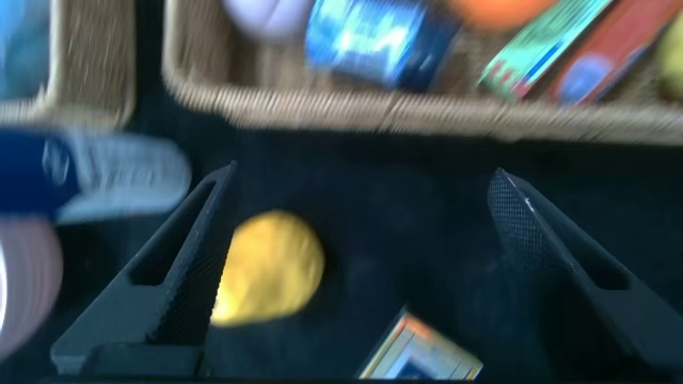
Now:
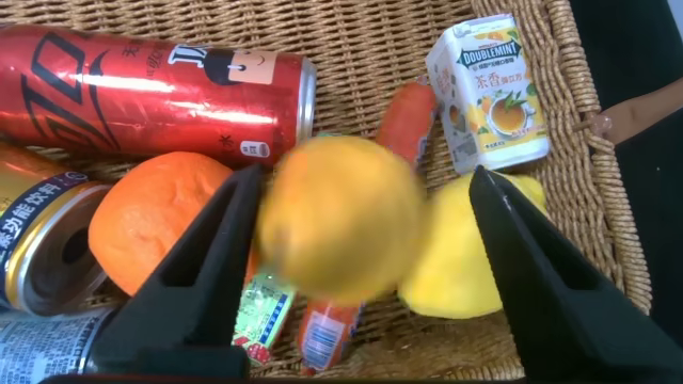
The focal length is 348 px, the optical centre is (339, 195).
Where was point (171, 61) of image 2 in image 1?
out of view
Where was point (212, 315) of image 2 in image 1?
on the gripper
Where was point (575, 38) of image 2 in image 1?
out of view
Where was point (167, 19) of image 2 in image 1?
out of view
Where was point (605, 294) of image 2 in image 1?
on the gripper
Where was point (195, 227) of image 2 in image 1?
on the gripper
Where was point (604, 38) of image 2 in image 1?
out of view
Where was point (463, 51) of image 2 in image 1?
out of view
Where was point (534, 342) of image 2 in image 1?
on the gripper
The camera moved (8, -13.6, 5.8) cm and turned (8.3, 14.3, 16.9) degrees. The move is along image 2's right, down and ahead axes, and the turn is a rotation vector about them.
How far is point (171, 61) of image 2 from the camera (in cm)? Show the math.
Same point in image 1: out of view, so can't triangulate
Depth by eye ≈ 15.4 cm
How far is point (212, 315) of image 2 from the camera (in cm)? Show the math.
Same point in image 1: it moves with the camera, so can't triangulate
Depth by eye ≈ 7.9 cm
